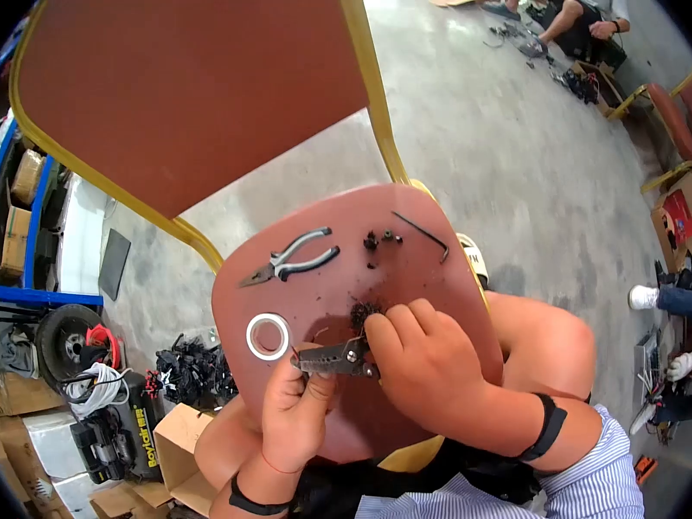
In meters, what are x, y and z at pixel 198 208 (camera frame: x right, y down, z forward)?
(-0.579, -0.204, 0.920)

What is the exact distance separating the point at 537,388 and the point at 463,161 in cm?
77.1

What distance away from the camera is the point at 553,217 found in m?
0.709

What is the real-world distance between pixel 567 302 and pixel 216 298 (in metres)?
1.021

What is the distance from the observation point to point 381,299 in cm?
34.2

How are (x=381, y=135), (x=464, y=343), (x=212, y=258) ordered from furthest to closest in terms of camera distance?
(x=212, y=258) → (x=381, y=135) → (x=464, y=343)

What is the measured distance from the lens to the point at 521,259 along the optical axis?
2.362 ft

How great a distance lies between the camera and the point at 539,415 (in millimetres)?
164

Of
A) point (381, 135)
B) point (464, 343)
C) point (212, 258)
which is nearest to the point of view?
point (464, 343)

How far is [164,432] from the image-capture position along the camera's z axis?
0.520 m

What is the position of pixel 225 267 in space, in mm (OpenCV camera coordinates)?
(-191, 13, 393)

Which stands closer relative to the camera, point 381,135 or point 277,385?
point 277,385

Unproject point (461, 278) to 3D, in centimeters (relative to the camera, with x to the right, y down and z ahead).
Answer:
(15.3, 2.4, 32.8)

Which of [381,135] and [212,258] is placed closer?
[381,135]

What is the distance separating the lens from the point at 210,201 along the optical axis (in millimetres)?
920

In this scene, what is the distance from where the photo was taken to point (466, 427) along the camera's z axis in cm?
17.7

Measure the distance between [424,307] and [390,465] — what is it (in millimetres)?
487

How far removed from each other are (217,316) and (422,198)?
1.181 ft

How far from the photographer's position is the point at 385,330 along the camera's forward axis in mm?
210

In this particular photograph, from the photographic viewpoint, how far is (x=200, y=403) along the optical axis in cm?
77.2

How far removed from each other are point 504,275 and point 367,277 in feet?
1.973

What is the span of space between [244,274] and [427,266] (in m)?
0.257
